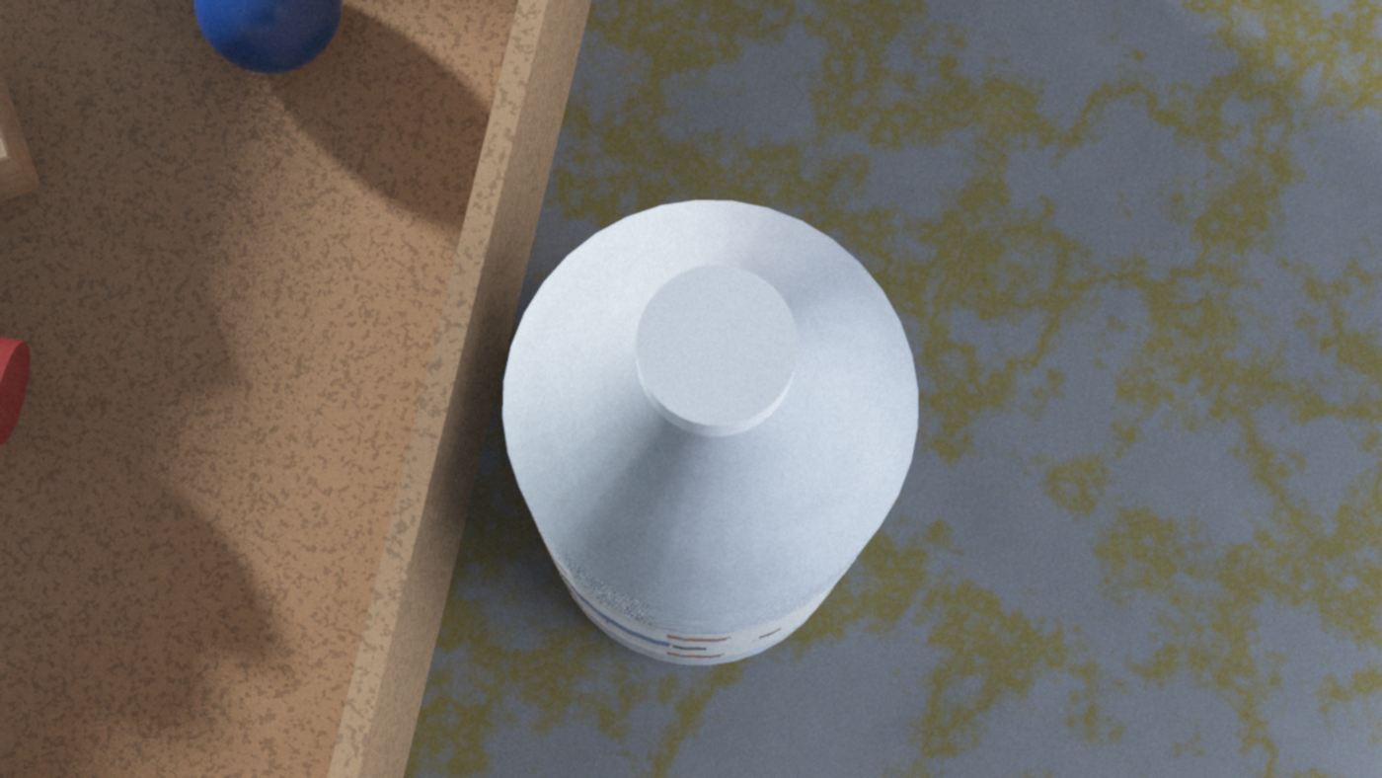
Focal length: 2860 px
What distance is the bottle at pixel (708, 425) from the camera at?
A. 526mm
B. 299mm
A.
Please tell me whether the spot at pixel (846, 306) or the spot at pixel (355, 606) is farther from the camera.
A. the spot at pixel (355, 606)
B. the spot at pixel (846, 306)
A.
what's the real distance the spot at pixel (659, 660) to the bottle at pixel (708, 425)
A. 312mm
B. 566mm
A.
Report the point-to-point distance between the spot at pixel (161, 220) and the spot at pixel (846, 306).
A. 75mm
B. 121mm
C. 197mm
D. 320mm
D.
Estimate how far the spot at pixel (300, 310) lies from the spot at pixel (830, 604) in the physical scene.
A. 347mm
B. 177mm
B.
So how far away from us is the spot at pixel (161, 220) in this picture?
A. 844mm
B. 576mm
A.
distance camera the spot at pixel (300, 310)
A. 1761mm
B. 840mm
B.
